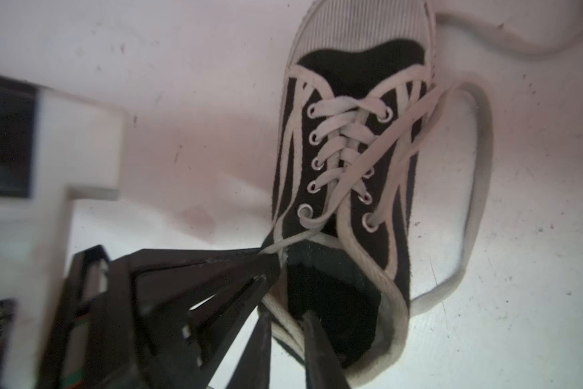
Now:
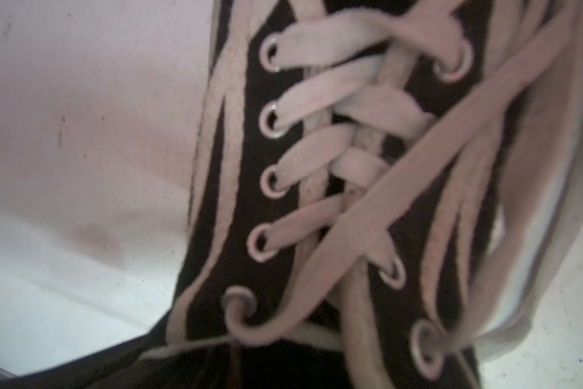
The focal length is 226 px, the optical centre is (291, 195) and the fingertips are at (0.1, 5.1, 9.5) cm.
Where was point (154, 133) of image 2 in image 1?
[234, 154]
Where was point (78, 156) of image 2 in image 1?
[186, 168]
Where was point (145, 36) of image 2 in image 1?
[236, 103]
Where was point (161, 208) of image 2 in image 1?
[233, 199]
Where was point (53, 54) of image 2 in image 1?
[182, 111]
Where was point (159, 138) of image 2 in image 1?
[237, 157]
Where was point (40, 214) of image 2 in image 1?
[156, 202]
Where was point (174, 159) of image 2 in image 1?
[244, 169]
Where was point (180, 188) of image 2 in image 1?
[246, 187]
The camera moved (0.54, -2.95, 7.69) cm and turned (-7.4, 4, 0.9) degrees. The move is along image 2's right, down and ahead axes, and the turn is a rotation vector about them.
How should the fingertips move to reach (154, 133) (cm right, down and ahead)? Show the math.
In image 1: (234, 154)
Lens distortion: small
Corrected for the turn = (234, 154) rotated by (7.4, -4, -0.9) degrees = (214, 123)
Disparity in x = 214 − 154 = 60 px
Pixels from centre = 214 − 291 = -77 px
Depth = (focal length × move right − pixels from centre × move ahead) ÷ disparity = (226 × 0.54 − (-77) × 7.69) ÷ 60 = (122.04 − (-592.13)) ÷ 60 = 714.17 ÷ 60 = 11.9 cm
Right of the camera ≈ -7.2 cm
Down from the camera ≈ -3.1 cm
From the fingertips = (right, down, depth) − fingertips = (-7.2, -3.1, 11.9) − (0.1, 5.1, 9.5) = (-7.3, -8.2, 2.4) cm
Between the fingers? no
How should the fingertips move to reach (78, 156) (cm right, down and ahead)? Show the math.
In image 1: (186, 168)
Lens distortion: small
Corrected for the turn = (186, 168) rotated by (7.4, -4, -0.9) degrees = (163, 138)
Disparity in x = 163 − 78 = 85 px
Pixels from centre = 163 − 291 = -128 px
Depth = (focal length × move right − pixels from centre × move ahead) ÷ disparity = (226 × 0.54 − (-128) × 7.69) ÷ 85 = (122.04 − (-984.32)) ÷ 85 = 1106.36 ÷ 85 = 13.0 cm
Right of the camera ≈ -12.3 cm
Down from the camera ≈ -2.1 cm
From the fingertips = (right, down, depth) − fingertips = (-12.3, -2.1, 13.0) − (0.1, 5.1, 9.5) = (-12.4, -7.2, 3.5) cm
Between the fingers? no
